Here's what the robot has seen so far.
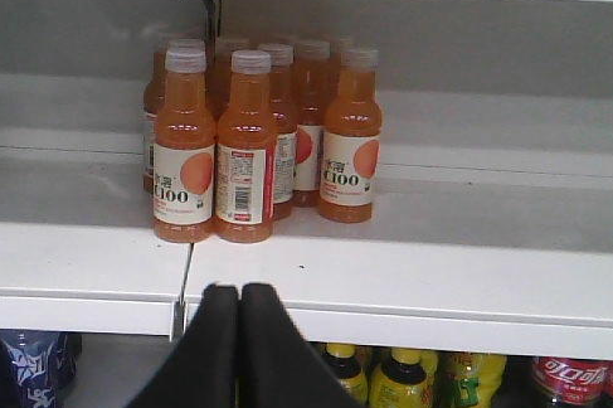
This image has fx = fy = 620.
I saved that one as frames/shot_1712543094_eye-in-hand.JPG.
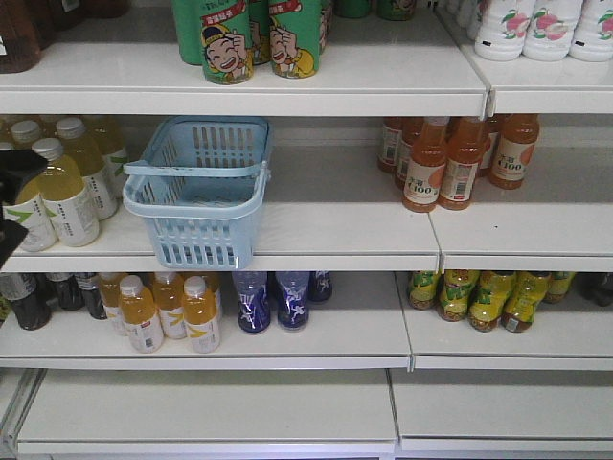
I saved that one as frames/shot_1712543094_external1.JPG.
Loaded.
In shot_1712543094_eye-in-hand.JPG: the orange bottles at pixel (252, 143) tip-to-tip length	19.9 cm
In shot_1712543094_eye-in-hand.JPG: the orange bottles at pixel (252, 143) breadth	5.9 cm
